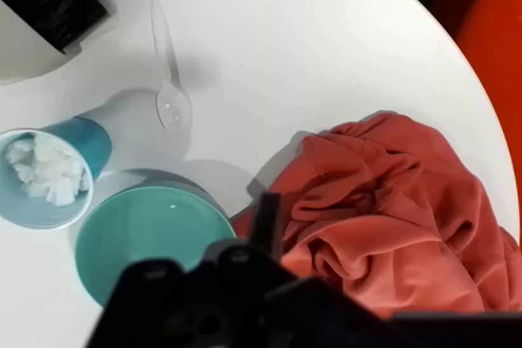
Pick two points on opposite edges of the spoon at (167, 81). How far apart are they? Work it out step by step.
Real size ≈ 13.5 cm
Opposite edges: (152, 8), (179, 132)
Apparent size = sqrt((179 - 152)^2 + (132 - 8)^2) = 127 px
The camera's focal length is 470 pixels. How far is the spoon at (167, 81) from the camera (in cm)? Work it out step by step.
Depth = focal length * real size / apparent size = 470 * 13.5 / 127 = 50.0 cm
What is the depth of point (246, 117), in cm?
53.5
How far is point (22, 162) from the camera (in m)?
0.437
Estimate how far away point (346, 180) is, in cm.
50.9
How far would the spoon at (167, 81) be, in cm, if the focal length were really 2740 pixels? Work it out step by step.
Depth = focal length * real size / apparent size = 2740 * 13.5 / 127 = 291.3 cm
